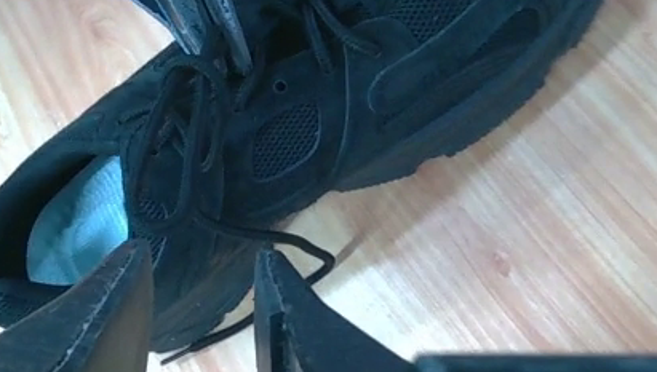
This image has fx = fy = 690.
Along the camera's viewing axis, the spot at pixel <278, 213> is 0.24 meters out.
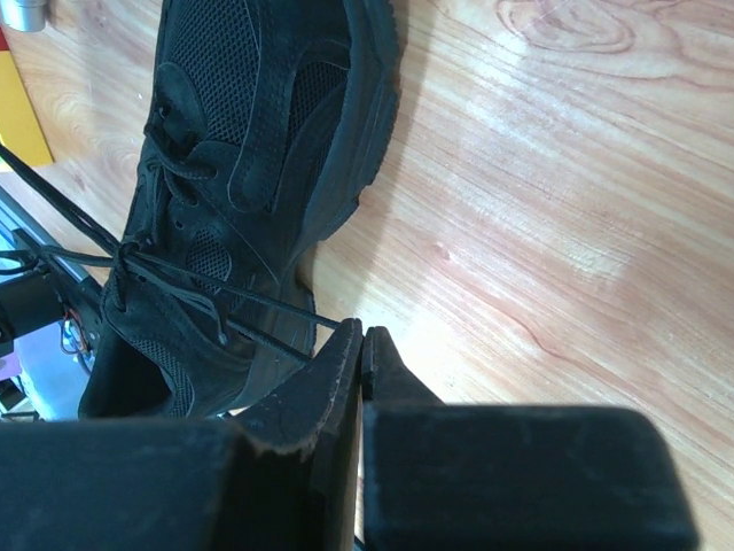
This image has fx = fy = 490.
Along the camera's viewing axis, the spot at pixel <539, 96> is 0.17 meters out.
